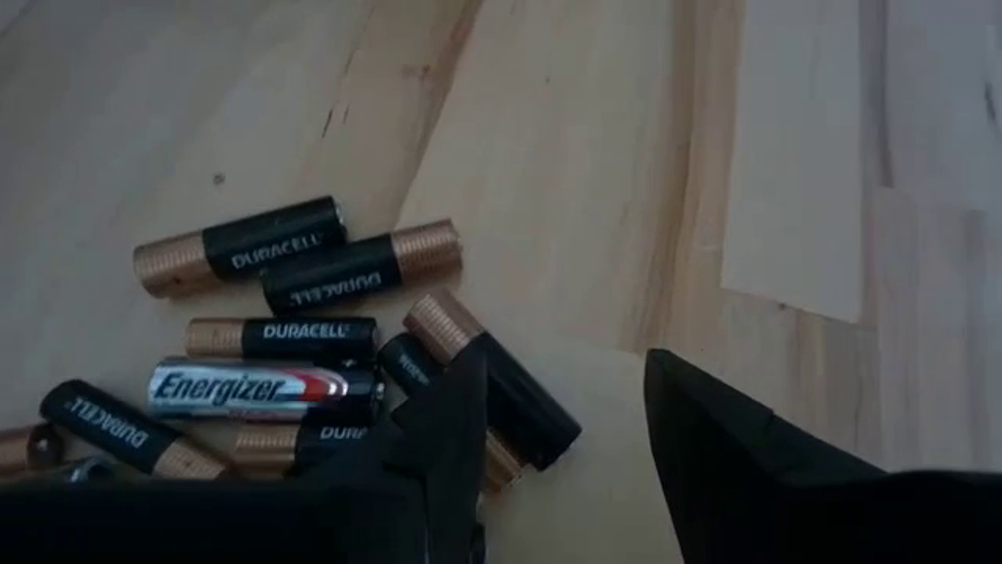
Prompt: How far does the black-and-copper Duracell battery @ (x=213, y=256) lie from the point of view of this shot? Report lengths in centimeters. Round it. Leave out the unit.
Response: 12

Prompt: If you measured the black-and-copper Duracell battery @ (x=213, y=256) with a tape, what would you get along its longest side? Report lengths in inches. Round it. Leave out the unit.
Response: 2

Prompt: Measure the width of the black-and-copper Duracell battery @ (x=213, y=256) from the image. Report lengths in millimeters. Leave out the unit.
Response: 14

